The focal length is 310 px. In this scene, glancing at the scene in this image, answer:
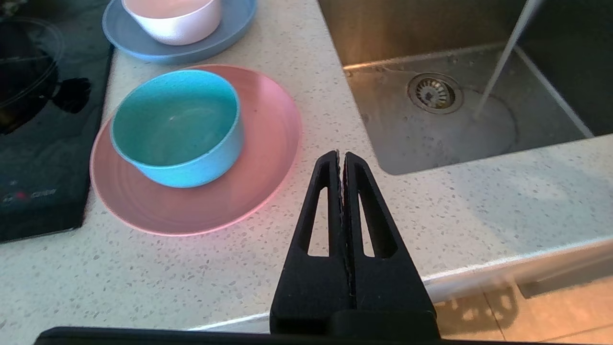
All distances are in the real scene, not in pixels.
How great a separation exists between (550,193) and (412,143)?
0.327 meters

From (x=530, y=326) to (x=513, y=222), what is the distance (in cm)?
71.6

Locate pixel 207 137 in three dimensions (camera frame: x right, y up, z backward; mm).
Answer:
(-104, 41, -324)

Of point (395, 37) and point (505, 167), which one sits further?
point (395, 37)

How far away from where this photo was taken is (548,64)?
0.668 metres

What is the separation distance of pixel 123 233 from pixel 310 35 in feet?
1.088

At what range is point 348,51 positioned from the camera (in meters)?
0.669

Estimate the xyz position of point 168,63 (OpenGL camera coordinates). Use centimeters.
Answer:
(-16.9, 13.9, -37.9)

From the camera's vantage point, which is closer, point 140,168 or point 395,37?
point 140,168

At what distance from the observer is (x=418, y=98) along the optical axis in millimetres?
673

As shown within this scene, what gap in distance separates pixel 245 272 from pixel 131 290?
9.6cm

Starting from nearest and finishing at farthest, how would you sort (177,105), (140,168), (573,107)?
(140,168)
(177,105)
(573,107)

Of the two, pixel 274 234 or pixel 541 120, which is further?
pixel 541 120

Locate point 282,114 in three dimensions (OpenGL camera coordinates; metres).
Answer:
(-0.026, 0.067, -0.336)

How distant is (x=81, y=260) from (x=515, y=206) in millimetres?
401

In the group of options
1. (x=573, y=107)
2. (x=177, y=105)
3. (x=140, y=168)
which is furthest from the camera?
(x=573, y=107)

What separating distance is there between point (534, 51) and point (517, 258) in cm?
64.2

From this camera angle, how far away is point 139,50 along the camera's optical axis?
384 mm

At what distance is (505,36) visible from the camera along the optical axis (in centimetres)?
71.6

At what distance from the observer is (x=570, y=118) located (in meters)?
0.628

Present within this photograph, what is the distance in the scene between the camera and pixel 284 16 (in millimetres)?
447

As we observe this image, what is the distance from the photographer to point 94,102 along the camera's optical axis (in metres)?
0.361

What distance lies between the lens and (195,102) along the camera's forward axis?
12.86 inches
